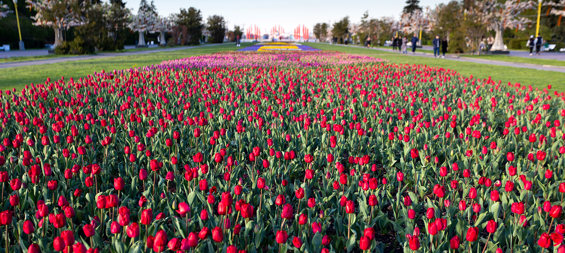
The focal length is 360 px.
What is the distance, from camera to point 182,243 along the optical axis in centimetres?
154

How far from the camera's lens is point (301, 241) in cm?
207

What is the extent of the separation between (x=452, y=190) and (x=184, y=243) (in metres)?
2.14

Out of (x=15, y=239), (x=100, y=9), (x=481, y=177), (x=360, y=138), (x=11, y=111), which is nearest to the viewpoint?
(x=15, y=239)

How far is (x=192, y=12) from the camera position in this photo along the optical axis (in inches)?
2218

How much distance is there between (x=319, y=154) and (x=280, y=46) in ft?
134

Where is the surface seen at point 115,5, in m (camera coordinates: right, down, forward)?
(-14.20, -10.24, 30.91)

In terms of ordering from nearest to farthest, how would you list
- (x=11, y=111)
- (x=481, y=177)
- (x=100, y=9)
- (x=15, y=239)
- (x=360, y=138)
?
1. (x=15, y=239)
2. (x=481, y=177)
3. (x=360, y=138)
4. (x=11, y=111)
5. (x=100, y=9)

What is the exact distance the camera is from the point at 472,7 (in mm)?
27188

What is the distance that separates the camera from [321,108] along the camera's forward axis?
225 inches

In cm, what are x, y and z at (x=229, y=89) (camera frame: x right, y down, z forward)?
(-95, -66, 645)

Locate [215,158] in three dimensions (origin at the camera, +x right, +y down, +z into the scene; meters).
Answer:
(-0.49, 0.23, 2.67)

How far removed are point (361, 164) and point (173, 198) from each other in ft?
4.60

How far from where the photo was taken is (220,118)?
4.50 m

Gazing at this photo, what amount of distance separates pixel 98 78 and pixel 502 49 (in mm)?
36100

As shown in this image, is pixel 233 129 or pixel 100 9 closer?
pixel 233 129

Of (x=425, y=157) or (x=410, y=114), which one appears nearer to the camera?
(x=425, y=157)

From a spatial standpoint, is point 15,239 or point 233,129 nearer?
point 15,239

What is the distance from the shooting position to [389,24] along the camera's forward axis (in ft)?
180

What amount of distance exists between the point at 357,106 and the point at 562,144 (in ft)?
9.29

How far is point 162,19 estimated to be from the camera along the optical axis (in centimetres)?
5431

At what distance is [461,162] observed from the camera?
345cm

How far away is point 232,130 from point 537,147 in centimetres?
350
